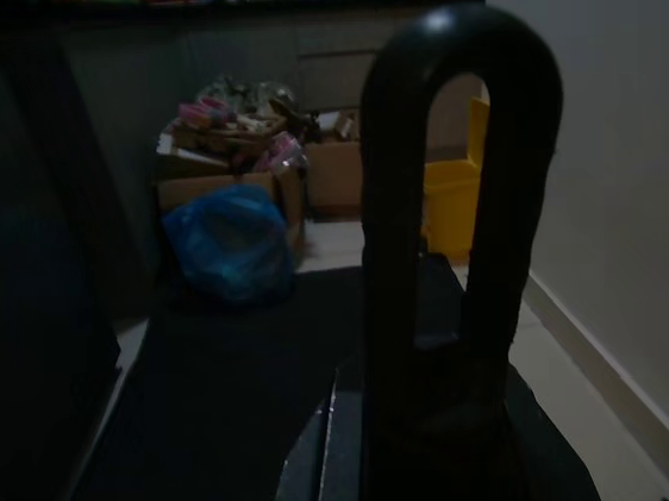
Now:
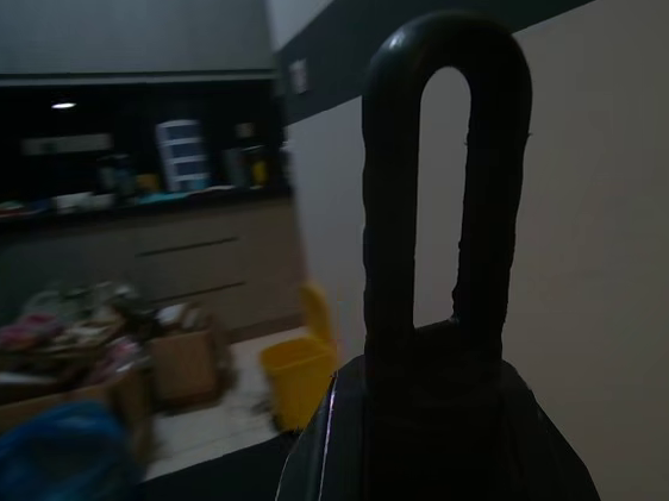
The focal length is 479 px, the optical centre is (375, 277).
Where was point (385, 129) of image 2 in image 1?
on the gripper
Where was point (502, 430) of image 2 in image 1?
on the gripper
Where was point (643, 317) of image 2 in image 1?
out of view
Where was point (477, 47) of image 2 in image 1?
on the gripper
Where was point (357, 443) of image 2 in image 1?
on the gripper
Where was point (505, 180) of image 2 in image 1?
on the gripper
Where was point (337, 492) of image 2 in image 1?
on the gripper
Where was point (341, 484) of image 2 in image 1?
on the gripper
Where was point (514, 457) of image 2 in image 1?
on the gripper
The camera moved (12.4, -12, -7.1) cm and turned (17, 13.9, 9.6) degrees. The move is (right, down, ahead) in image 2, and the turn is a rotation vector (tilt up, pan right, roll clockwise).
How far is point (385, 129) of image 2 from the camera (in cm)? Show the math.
Same point in image 1: it moves with the camera, so can't triangulate
Estimated depth ~ 6.6 cm
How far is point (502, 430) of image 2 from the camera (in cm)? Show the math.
Same point in image 1: it moves with the camera, so can't triangulate
Estimated depth ~ 7.8 cm
